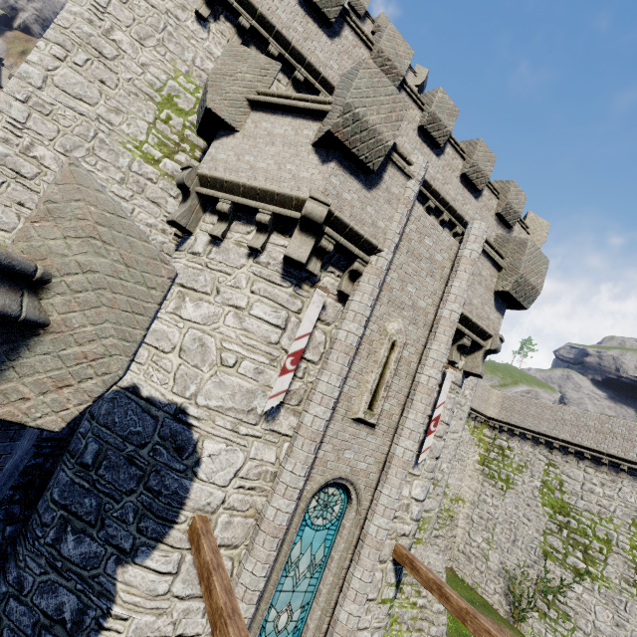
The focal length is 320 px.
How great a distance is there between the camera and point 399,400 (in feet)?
28.3

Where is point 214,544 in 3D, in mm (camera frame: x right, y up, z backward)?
(-1765, -3844, -5406)

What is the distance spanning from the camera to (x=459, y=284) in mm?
9047

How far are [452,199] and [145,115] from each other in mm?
11893

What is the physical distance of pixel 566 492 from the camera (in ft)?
77.4

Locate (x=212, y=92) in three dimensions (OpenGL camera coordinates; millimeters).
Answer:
(-2413, 5154, -7250)

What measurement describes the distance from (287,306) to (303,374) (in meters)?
1.59

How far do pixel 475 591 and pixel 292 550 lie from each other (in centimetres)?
2696

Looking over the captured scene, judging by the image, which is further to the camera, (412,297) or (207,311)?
(412,297)

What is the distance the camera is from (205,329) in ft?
22.5

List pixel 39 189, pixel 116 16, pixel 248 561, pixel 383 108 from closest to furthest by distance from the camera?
pixel 248 561 → pixel 383 108 → pixel 39 189 → pixel 116 16

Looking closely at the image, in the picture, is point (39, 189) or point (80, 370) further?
point (39, 189)

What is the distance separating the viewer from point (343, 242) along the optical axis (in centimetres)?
709

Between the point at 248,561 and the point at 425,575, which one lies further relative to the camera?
the point at 425,575

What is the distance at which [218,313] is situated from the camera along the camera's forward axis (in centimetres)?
690

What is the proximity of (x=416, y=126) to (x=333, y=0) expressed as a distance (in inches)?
197

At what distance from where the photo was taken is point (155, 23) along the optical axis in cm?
845

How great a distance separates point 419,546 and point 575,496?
56.0ft

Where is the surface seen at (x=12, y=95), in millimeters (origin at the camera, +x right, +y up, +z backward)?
(-6888, 5029, -7168)

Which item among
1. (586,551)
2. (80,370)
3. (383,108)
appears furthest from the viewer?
(586,551)

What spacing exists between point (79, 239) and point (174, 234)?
603 centimetres

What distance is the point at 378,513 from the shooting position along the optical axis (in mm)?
7852

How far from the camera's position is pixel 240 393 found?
648 centimetres
